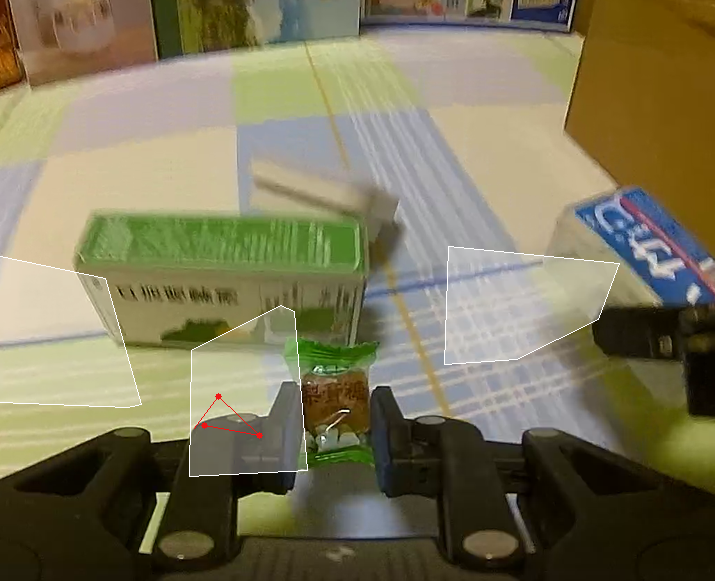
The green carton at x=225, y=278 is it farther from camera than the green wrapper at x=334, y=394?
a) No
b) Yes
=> b
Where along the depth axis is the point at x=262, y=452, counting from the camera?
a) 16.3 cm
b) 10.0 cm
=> b
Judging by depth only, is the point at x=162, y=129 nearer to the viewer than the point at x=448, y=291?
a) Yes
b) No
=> b
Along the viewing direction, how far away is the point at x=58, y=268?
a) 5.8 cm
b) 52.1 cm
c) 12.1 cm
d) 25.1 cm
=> d
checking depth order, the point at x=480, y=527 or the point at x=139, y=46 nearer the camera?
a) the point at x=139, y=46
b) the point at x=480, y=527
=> b
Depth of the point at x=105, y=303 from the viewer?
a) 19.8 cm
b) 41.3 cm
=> a
